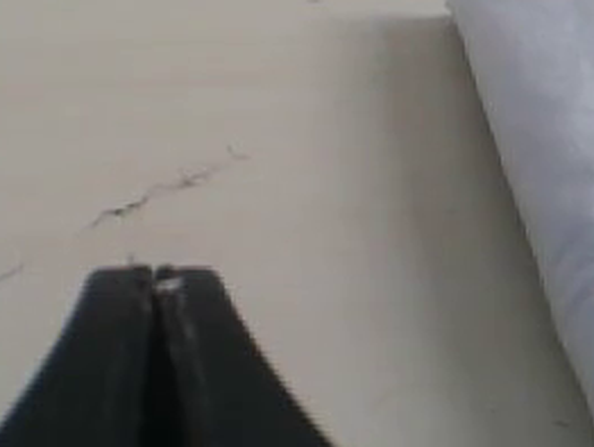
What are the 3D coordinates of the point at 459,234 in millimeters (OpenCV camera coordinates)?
(53, 3, 385)

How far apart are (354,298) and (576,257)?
66 millimetres

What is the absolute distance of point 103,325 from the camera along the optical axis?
0.331ft

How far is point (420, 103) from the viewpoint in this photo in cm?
43.7

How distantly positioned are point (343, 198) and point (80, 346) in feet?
0.983

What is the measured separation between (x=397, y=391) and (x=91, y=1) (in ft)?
0.762

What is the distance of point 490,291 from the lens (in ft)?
1.205

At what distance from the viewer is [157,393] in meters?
0.099

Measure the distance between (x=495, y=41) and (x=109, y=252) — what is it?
165mm

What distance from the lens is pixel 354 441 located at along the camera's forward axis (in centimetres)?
32.3

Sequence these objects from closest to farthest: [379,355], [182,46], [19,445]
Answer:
1. [19,445]
2. [379,355]
3. [182,46]

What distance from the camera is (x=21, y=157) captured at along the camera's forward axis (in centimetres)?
39.8

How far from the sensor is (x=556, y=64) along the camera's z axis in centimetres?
40.1

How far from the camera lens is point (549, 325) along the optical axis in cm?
35.9

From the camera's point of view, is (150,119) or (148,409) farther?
(150,119)

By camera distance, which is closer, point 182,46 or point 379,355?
point 379,355

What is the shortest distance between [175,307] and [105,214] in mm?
280

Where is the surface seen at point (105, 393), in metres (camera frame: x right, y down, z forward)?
(-0.015, 0.013, 0.090)

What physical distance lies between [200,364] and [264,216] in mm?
290

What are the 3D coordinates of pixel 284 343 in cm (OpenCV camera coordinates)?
(-0.4, 3.5, 34.6)

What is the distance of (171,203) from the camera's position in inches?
15.23

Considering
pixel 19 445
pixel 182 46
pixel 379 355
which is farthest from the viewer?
pixel 182 46

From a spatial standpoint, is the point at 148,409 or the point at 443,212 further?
the point at 443,212
